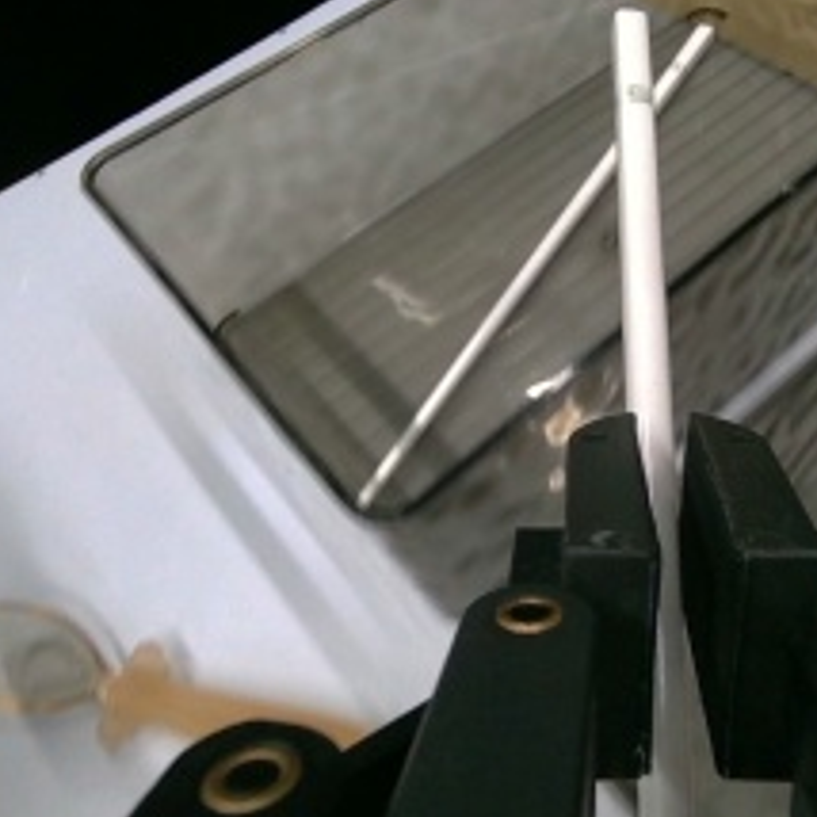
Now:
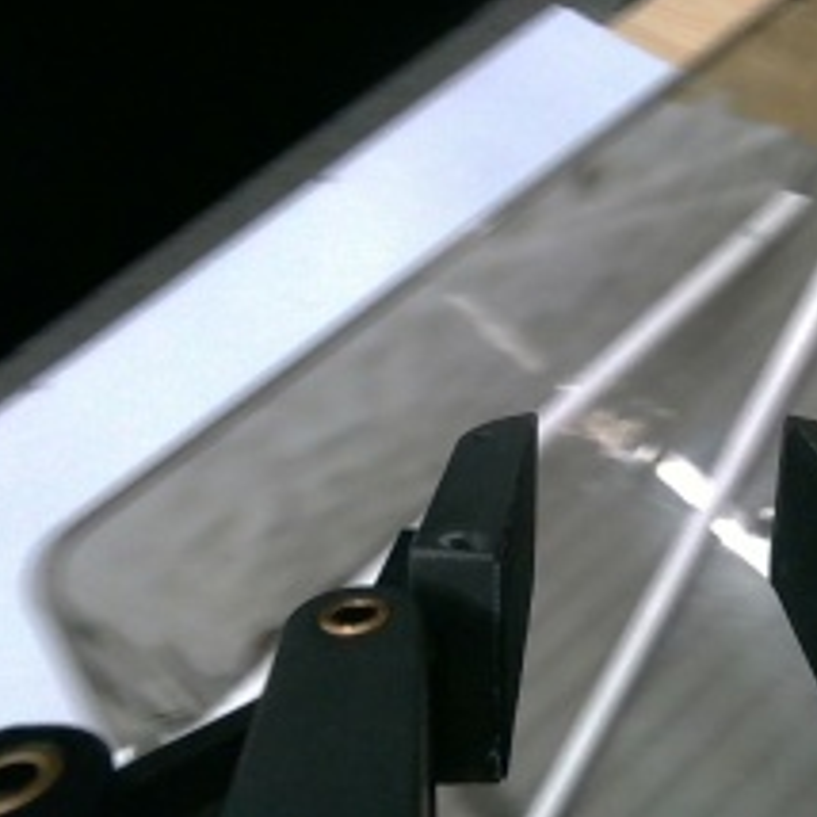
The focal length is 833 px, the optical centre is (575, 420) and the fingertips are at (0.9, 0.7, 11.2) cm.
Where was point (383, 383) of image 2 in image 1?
[328, 109]
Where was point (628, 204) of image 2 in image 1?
[511, 9]
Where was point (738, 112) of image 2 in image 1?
out of view
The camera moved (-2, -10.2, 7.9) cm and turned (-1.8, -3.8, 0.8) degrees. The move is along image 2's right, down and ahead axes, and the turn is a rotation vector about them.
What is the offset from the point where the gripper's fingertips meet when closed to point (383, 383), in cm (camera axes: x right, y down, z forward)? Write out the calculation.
Same point in image 1: (328, 109)
Lens distortion: small
Without the rotation = (328, 109) rotated by (1.8, 3.8, -0.8) degrees = (380, 88)
Disparity in y = 88 - 383 = -295 px
Pixels from centre = 88 - 420 = -332 px
Depth = (focal length · move down - pixels from centre · move ahead) / disparity = (833 · (-10.2) - (-332) · 7.9) / (-295) = (-8496.6 - (-2622.8)) / (-295) = -5873.8 / (-295) = 19.9 cm
Right of the camera = (x - centre x) · depth / focal length = (383 - 575) · 19.9 / 833 = -4.6 cm
Down from the camera = (y - centre y) · depth / focal length = (383 - 420) · 19.9 / 833 = -0.9 cm
Offset = (right, down, depth) - fingertips = (-4.6, -0.9, 19.9) - (0.9, 0.7, 11.2) = (-5.5, -1.6, 8.7) cm
Between the fingers? no
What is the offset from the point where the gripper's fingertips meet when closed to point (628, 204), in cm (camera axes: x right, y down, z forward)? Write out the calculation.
Same point in image 1: (511, 9)
Lens distortion: small
Without the rotation = (511, 9) rotated by (1.8, 3.8, -0.8) degrees = (560, -22)
Disparity in y = -22 - 204 = -226 px
Pixels from centre = -22 - 420 = -442 px
Depth = (focal length · move down - pixels from centre · move ahead) / disparity = (833 · (-10.2) - (-442) · 7.9) / (-226) = (-8496.6 - (-3491.8)) / (-226) = -5004.8 / (-226) = 22.1 cm
Right of the camera = (x - centre x) · depth / focal length = (628 - 575) · 22.1 / 833 = 1.4 cm
Down from the camera = (y - centre y) · depth / focal length = (204 - 420) · 22.1 / 833 = -5.7 cm
Offset = (right, down, depth) - fingertips = (1.4, -5.7, 22.1) - (0.9, 0.7, 11.2) = (0.5, -6.4, 10.9) cm
Between the fingers? no
